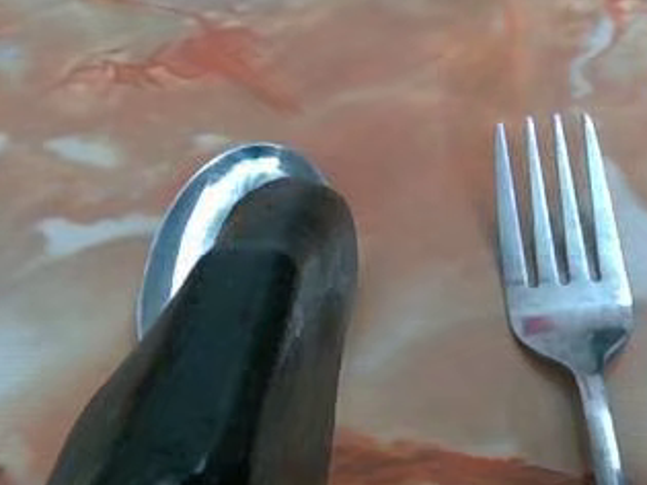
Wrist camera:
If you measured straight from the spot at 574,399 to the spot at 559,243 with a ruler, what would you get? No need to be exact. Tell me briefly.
Straight line: 36 mm.
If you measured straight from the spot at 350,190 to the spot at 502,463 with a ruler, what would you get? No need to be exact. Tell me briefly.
Straight line: 74 mm.
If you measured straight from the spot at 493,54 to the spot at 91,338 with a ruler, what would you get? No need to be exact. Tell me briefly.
Straight line: 119 mm.
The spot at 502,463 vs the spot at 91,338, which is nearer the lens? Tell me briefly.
The spot at 502,463, it seems.
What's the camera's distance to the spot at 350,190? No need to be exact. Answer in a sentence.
That's 189 mm.
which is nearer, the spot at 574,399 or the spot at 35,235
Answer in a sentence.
It's the spot at 574,399.
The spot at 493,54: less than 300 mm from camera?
yes
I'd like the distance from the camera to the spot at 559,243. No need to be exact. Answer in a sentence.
I'd estimate 166 mm.
